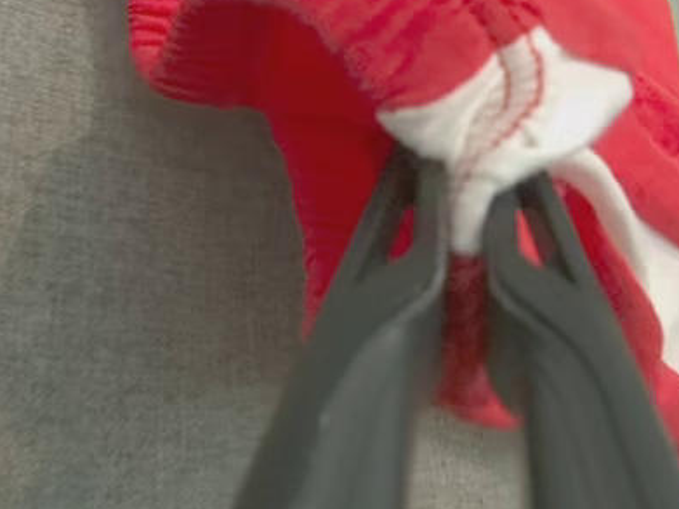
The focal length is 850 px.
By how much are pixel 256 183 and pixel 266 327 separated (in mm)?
31

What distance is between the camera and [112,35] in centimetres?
17.2

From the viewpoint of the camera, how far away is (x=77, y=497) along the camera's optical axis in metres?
0.138

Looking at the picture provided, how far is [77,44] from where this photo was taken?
16.6cm

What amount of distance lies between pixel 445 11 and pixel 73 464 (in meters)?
0.092

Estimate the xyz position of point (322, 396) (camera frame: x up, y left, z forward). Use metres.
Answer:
(-0.011, 0.001, 0.072)

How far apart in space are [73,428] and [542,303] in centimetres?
9.0

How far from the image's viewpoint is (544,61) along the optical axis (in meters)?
0.086

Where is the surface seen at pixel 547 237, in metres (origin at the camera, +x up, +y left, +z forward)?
(0.002, -0.022, 0.087)

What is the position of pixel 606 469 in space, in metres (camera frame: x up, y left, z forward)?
(-0.016, -0.020, 0.065)

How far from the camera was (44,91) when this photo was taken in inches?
6.23

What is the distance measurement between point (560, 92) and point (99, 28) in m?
0.114

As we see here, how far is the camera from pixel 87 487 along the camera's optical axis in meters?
0.140

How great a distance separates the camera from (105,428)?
0.473 feet

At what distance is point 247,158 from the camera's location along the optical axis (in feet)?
0.597

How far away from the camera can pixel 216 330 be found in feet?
0.532
